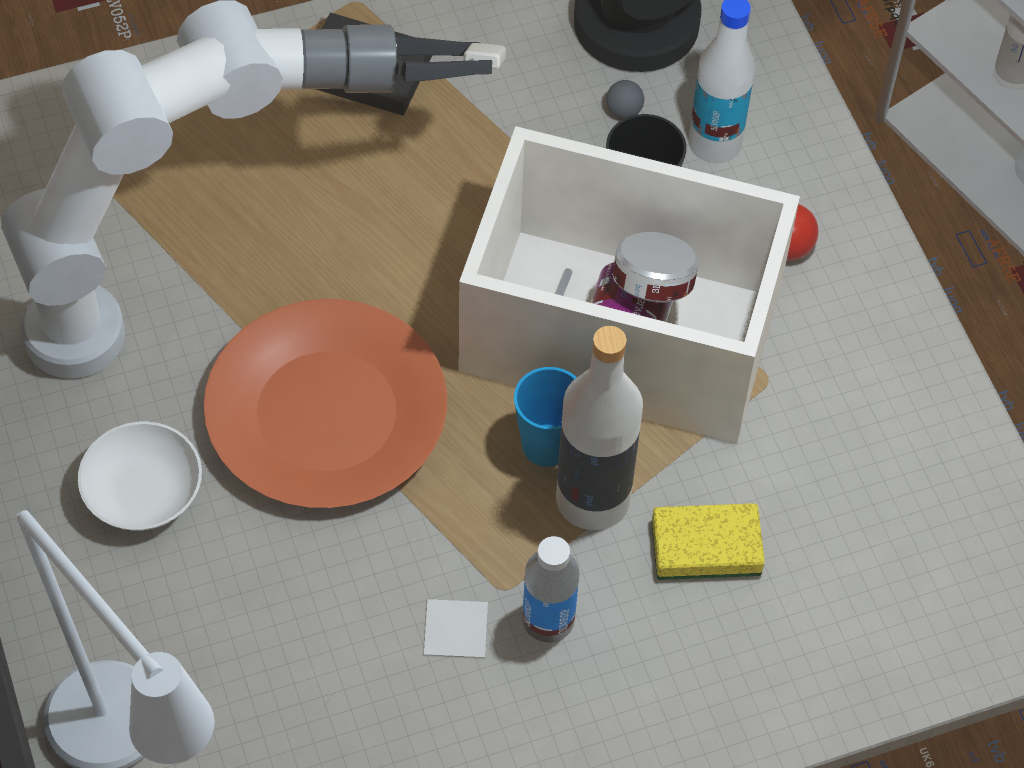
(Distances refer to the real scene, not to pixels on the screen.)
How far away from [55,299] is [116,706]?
0.408m

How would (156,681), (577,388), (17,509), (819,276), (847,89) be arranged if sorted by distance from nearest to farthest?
(156,681), (577,388), (17,509), (819,276), (847,89)

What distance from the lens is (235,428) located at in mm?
2525

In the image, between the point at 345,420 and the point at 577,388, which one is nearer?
the point at 577,388

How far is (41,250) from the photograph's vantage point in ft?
7.881

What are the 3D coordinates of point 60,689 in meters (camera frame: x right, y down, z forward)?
(-0.433, 0.293, 2.367)

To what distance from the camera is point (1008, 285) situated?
3743 mm

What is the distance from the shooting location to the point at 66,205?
2.369m

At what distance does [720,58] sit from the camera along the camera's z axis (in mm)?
2593

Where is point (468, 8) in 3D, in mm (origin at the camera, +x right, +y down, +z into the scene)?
(-50, -431, 2835)

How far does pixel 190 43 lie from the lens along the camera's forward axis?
240.6 cm

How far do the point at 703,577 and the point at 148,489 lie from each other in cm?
56.7

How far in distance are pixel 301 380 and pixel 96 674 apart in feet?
1.269

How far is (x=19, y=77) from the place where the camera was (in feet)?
9.084

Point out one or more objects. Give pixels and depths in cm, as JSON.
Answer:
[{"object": "bowl", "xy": [139, 475], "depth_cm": 250.5}]

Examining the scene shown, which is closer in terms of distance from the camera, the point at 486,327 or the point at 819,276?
the point at 486,327

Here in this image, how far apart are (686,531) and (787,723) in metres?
0.216

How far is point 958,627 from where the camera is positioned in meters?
2.442
